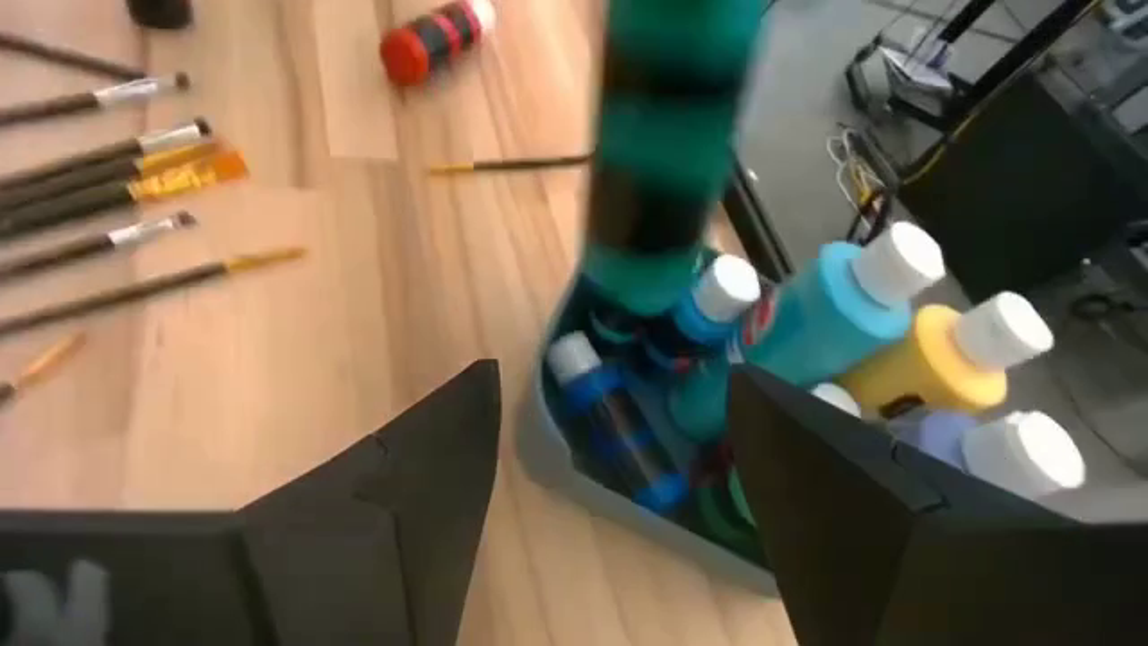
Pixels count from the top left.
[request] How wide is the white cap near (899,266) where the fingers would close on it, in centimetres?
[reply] 3.4 cm
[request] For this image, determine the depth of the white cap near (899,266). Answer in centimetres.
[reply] 21.9 cm
